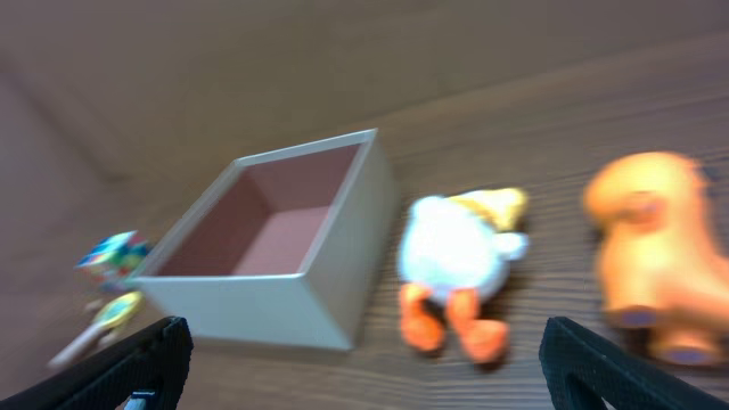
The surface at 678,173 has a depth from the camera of 224 millimetres.
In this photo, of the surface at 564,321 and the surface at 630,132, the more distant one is the surface at 630,132.
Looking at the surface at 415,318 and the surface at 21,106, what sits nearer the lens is the surface at 415,318.
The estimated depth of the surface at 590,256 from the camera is 275 millimetres.
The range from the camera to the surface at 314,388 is 278 millimetres.
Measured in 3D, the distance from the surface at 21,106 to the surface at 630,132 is 1162 millimetres.
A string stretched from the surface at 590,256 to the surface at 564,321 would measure 225 millimetres.
